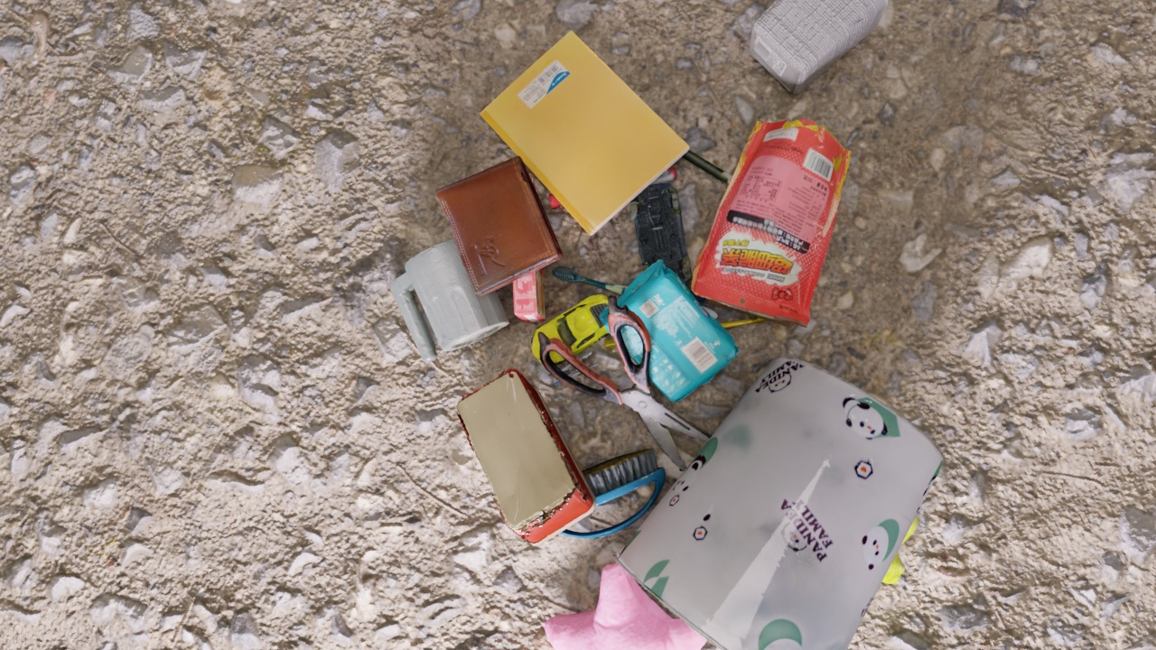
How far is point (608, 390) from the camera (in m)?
0.861
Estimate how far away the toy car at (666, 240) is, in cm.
90.8
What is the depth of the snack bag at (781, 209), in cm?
86.2
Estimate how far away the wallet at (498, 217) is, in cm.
85.6
